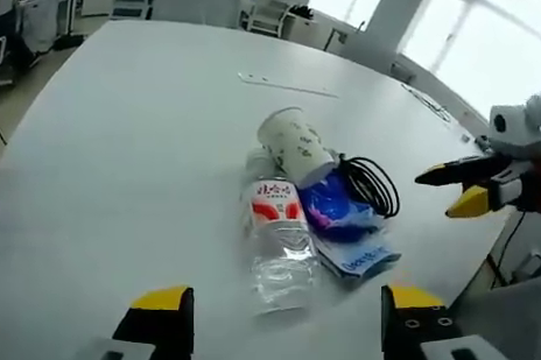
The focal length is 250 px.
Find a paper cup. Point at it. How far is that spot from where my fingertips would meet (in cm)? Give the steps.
Where the fingertips would meet: at (283, 277), depth ~ 12.4 cm
Paper cup: at (297, 146), depth ~ 26.3 cm
Forward = object depth - fingertip depth = 26.3 - 12.4 = 13.9 cm
Right of the fingertips ~ 1.3 cm
Down from the fingertips ~ -8.9 cm
Distance = sqrt(forward**2 + right**2 + down**2) = sqrt(13.9**2 + 1.3**2 + (-8.9)**2) = 16.6 cm
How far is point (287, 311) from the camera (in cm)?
20.2
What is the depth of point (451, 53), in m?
1.962
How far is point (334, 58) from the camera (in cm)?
112.5
